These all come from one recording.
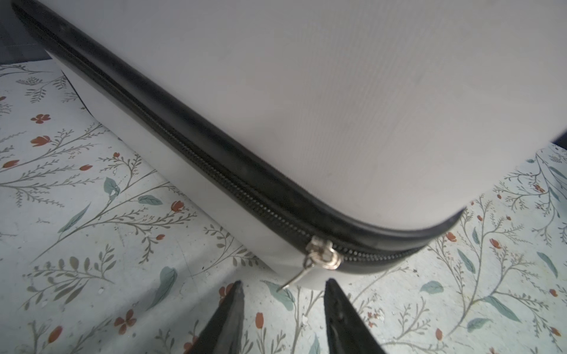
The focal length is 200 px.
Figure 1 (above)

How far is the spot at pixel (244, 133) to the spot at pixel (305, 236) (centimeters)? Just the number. 4
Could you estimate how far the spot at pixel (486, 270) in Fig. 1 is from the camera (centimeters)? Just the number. 21
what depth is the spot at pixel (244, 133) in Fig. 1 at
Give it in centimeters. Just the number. 7
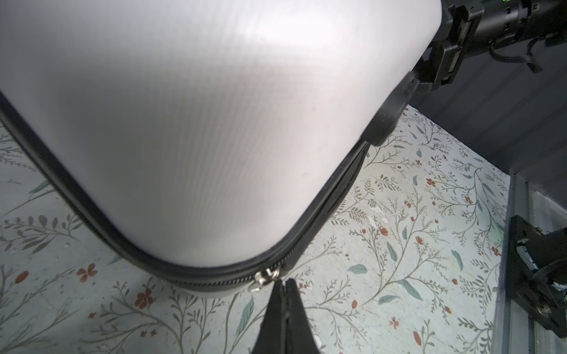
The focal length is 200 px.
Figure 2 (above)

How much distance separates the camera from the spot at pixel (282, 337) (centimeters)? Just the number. 6
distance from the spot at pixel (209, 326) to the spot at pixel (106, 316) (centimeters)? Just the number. 8
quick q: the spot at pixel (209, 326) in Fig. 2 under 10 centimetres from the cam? No.
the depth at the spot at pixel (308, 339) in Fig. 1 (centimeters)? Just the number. 15
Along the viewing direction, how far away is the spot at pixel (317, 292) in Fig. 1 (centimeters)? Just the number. 17
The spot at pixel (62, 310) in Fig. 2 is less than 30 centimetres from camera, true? Yes.
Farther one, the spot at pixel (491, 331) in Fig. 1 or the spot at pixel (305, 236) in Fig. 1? spot at pixel (491, 331) in Fig. 1
